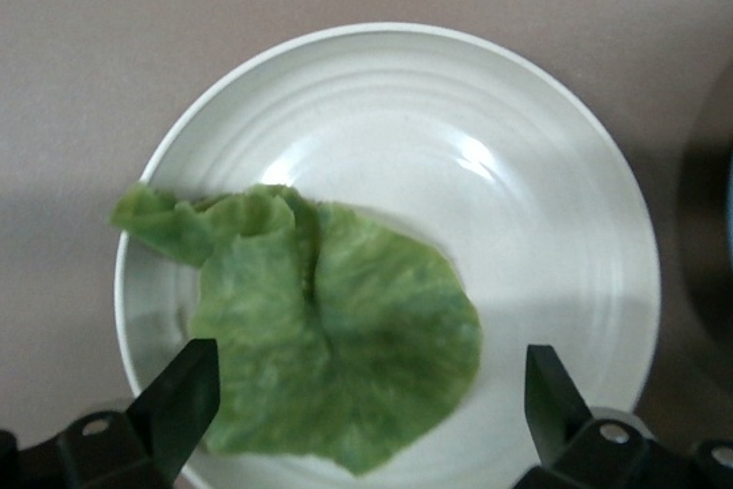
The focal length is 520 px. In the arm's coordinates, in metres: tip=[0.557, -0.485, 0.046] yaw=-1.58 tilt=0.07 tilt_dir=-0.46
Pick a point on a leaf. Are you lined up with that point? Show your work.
Leaf: at (328, 328)
Spot straight below the gripper: (376, 333)
Gap right in the image ≈ -0.018 m
Gap up in the image ≈ 0.003 m
Image right, in the arm's axes = (cos(yaw), sin(yaw)) = (cos(-1.58), sin(-1.58)) = (-0.009, -1.000)
Image up, in the arm's axes = (-sin(yaw), cos(yaw)) = (1.000, -0.009)
Move = gap right × image right + gap up × image up = -0.018 × (-0.009, -1.000) + 0.003 × (1.000, -0.009) = (0.003, 0.018) m
Target = tip + move = (0.557, -0.485) + (0.003, 0.018) = (0.560, -0.467) m
Length of the move = √(0.003² + 0.018²) = 0.018 m
Lined up (within 0.02 m)? 0.018 < 0.02, so yes
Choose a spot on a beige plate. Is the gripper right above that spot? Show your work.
Beige plate: at (510, 179)
Spot straight below the gripper: (376, 333)
Gap right in the image ≈ 0.054 m
Gap up in the image ≈ 0.057 m
Image right, in the arm's axes = (cos(yaw), sin(yaw)) = (cos(-1.58), sin(-1.58)) = (-0.009, -1.000)
Image up, in the arm's axes = (-sin(yaw), cos(yaw)) = (1.000, -0.009)
Move = gap right × image right + gap up × image up = 0.054 × (-0.009, -1.000) + 0.057 × (1.000, -0.009) = (0.057, -0.055) m
Target = tip + move = (0.557, -0.485) + (0.057, -0.055) = (0.614, -0.540) m
Length of the move = √(0.057² + (-0.055)²) = 0.079 m
Lined up (within 0.02 m)? 0.079 ≥ 0.02, so no
